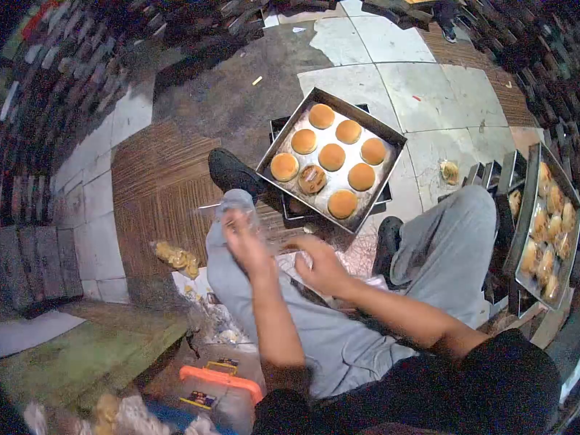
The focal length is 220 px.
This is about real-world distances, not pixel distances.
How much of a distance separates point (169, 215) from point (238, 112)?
1.882 ft

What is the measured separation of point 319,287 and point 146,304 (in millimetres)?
1035

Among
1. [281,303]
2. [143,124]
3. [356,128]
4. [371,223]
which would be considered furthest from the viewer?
[143,124]

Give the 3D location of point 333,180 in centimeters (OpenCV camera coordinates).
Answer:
(15.7, -13.6, 80.0)

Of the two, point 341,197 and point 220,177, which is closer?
point 341,197

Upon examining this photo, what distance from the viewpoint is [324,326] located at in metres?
0.432

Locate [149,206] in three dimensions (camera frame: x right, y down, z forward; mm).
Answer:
(-706, -58, 963)

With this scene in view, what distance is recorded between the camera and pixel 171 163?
37.66 inches

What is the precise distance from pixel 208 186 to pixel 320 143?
1.658 feet

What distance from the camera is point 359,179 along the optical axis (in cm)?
78.2

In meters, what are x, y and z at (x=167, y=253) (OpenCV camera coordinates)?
(-0.584, 0.170, 0.937)

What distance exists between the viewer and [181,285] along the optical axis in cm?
94.4

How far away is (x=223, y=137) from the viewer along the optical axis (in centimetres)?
92.8

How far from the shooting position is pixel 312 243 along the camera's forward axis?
42.3 cm

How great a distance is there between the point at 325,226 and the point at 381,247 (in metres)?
0.236

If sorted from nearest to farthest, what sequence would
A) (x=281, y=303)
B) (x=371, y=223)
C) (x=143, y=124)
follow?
(x=281, y=303), (x=371, y=223), (x=143, y=124)

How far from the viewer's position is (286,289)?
48.7 centimetres

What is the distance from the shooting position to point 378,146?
770 mm

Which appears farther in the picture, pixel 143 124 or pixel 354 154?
pixel 143 124

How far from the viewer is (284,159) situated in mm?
797

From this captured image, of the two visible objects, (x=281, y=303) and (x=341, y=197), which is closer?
(x=281, y=303)

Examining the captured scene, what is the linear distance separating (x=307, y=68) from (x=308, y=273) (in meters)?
0.916

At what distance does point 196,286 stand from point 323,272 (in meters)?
0.787
